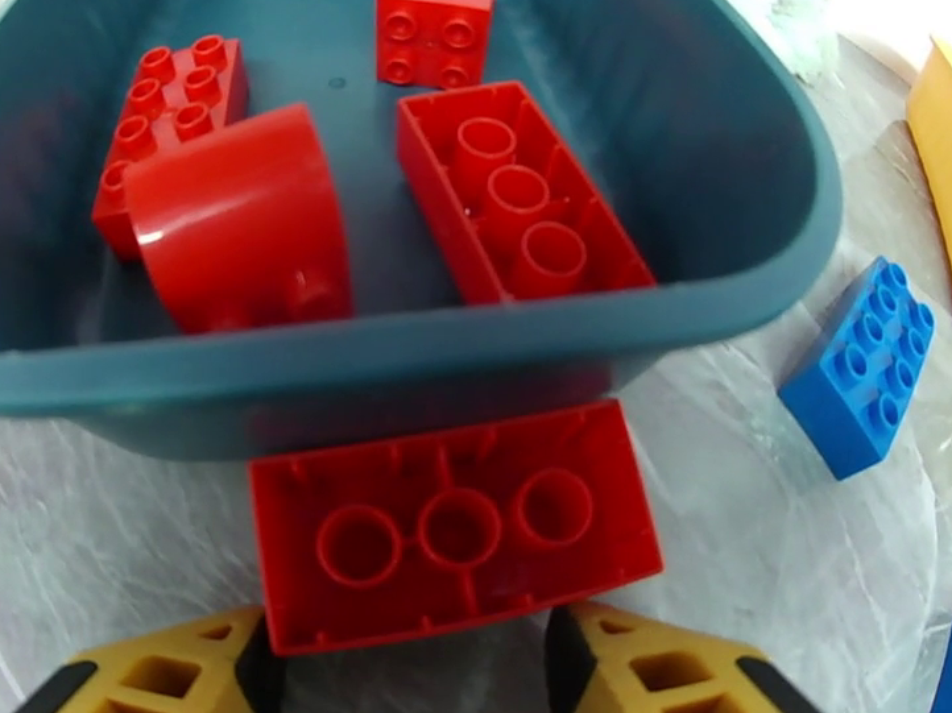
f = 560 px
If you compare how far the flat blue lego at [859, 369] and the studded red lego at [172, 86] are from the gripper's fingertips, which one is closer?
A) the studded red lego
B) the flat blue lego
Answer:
B)
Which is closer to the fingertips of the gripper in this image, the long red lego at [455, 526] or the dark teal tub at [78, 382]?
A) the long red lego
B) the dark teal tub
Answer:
A)
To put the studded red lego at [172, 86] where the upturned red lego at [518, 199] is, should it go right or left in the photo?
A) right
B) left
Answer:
A)
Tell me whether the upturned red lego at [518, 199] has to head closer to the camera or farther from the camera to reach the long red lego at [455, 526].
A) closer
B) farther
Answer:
A)
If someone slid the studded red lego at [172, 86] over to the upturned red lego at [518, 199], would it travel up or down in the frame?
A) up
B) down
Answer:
B)
